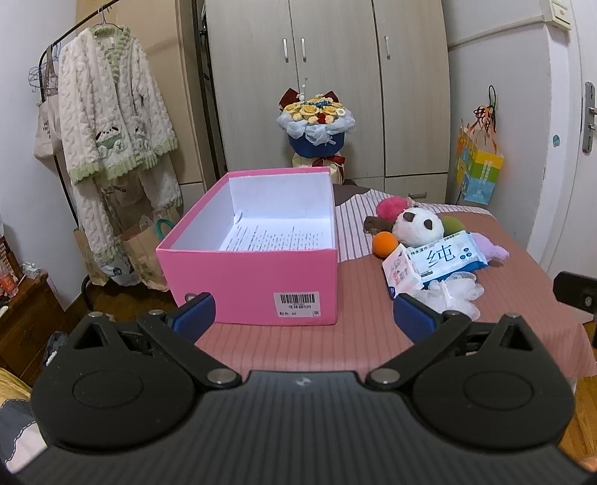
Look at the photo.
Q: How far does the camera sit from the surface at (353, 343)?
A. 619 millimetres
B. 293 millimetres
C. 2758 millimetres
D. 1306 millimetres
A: B.
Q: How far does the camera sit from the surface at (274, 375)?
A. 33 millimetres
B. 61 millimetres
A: B.
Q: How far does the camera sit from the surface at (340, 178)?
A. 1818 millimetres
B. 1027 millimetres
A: B.
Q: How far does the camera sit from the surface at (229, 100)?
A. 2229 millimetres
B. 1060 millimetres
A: B.
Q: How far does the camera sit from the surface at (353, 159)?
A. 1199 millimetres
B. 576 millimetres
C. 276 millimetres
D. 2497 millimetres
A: A.
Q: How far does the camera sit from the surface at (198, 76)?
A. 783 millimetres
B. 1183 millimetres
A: B.
